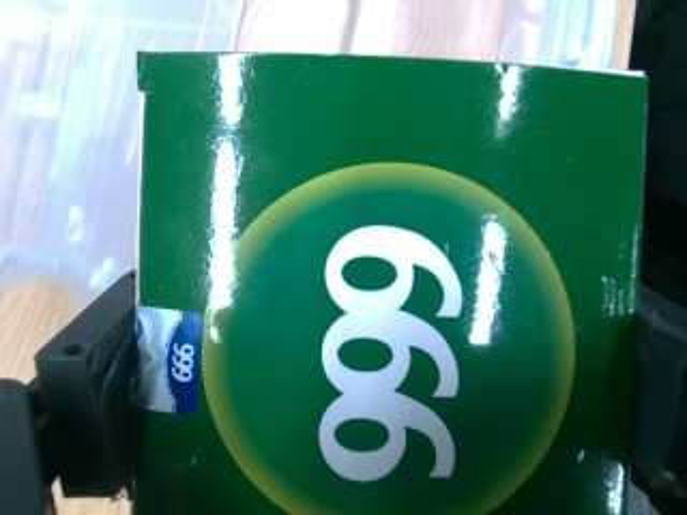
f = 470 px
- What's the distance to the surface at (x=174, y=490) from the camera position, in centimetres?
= 6.4
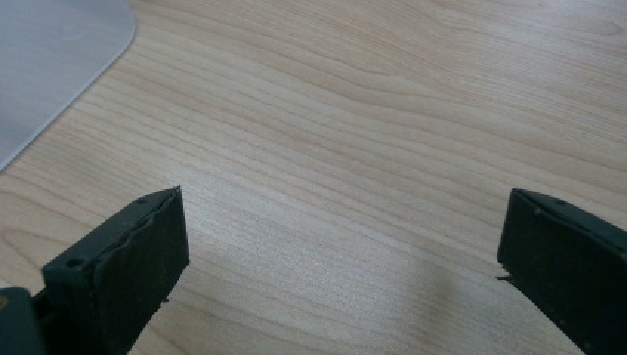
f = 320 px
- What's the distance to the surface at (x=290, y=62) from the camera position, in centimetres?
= 15.4
